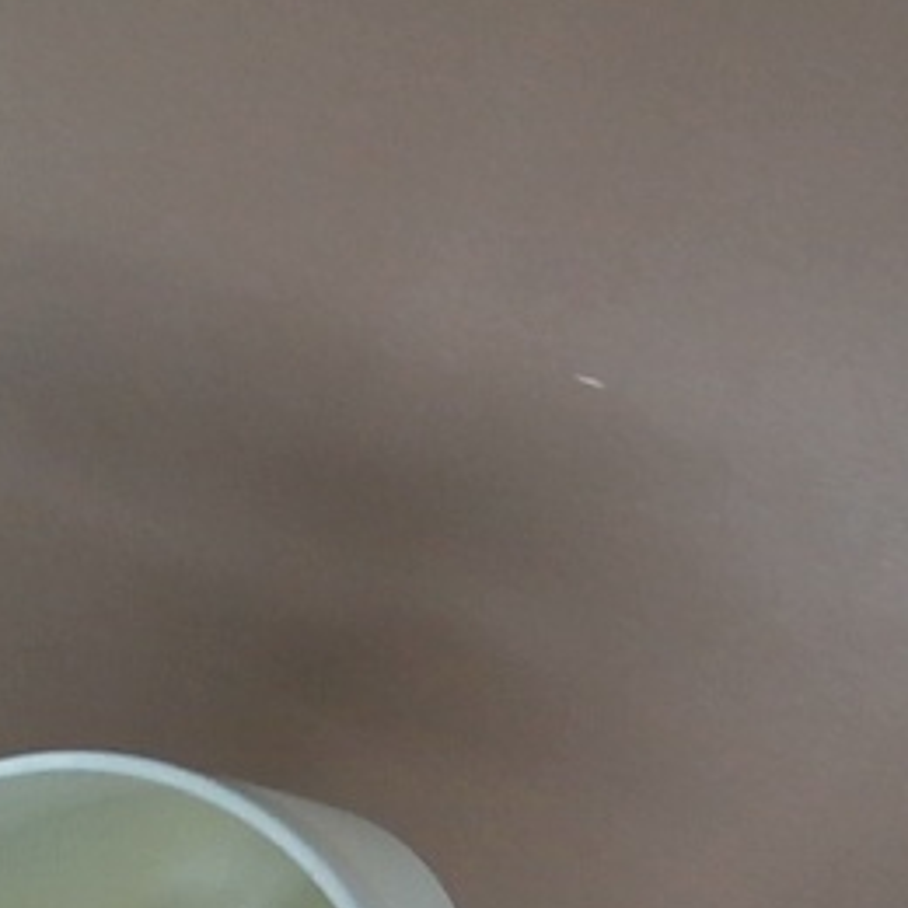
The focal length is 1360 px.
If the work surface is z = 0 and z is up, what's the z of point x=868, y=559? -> 0.000 meters
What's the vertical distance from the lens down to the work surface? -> 0.369 meters
